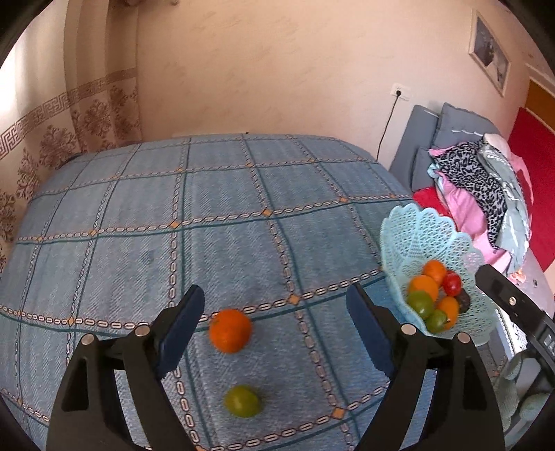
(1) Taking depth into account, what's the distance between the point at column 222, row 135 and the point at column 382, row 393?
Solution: ~55.9 cm.
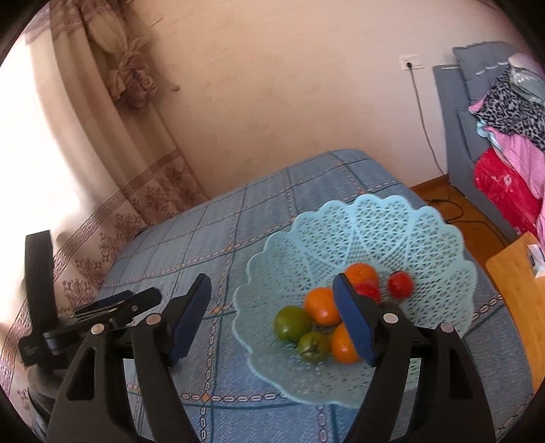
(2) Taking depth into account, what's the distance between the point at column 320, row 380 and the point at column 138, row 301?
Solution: ~16.7 cm.
